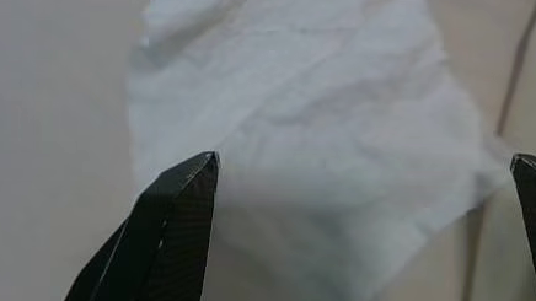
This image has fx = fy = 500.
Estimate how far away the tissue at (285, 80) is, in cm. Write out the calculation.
Real size ≈ 9.2 cm
Edge pixels: (133, 153), (429, 12)
Size in pixels = √((429 - 133)² + (153 - 12)²) = 328 px
Distance from the camera = focal length · real size / size in pixels = 500 · 9.2 / 328 = 14.0 cm
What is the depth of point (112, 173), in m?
0.13
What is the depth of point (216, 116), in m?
0.13
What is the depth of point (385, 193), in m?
0.13
